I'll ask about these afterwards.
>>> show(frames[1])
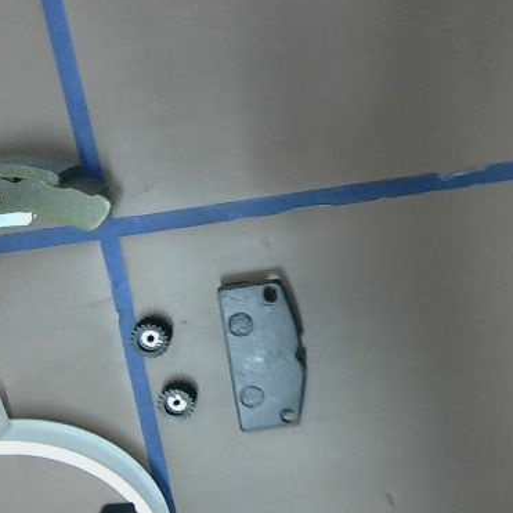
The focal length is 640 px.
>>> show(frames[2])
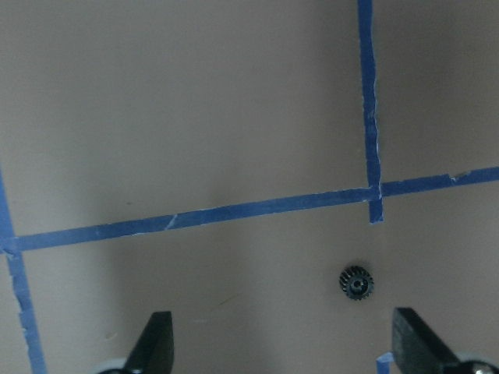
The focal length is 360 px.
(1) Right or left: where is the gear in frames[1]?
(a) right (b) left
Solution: (b) left
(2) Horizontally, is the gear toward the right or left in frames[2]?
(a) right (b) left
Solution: (a) right
